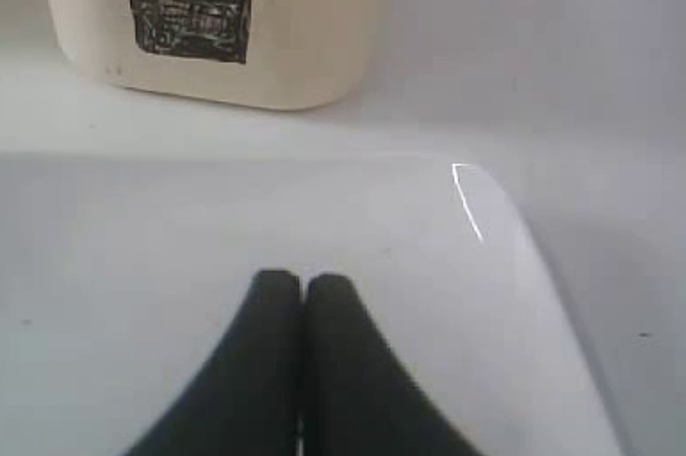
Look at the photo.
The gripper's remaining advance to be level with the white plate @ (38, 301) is 180 mm.
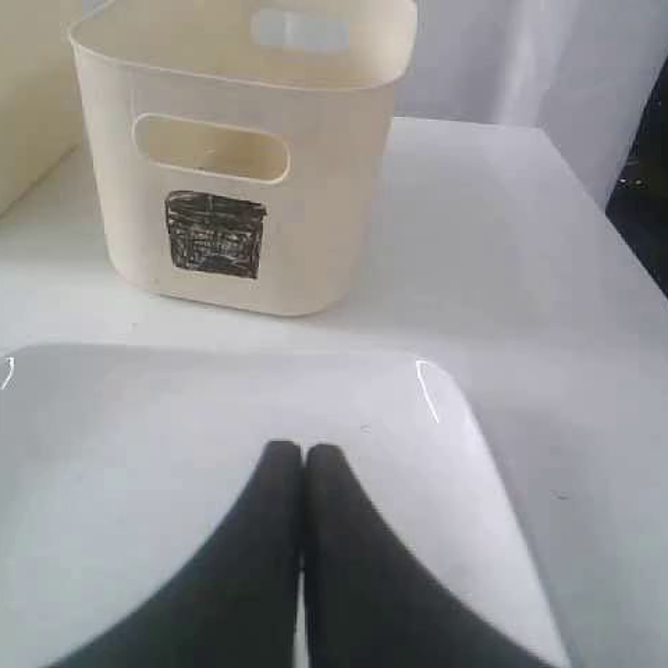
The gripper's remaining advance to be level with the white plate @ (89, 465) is 178 mm.
